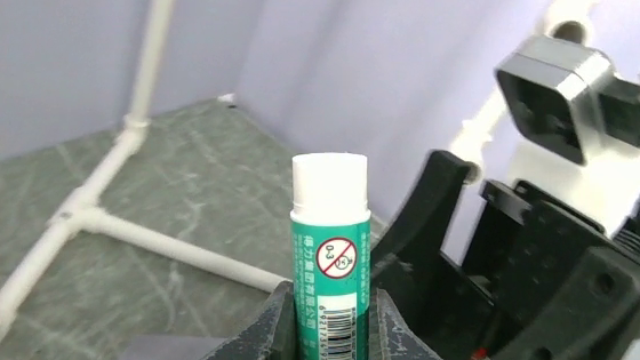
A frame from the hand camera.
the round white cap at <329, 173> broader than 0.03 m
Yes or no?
No
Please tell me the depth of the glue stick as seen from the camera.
0.120 m
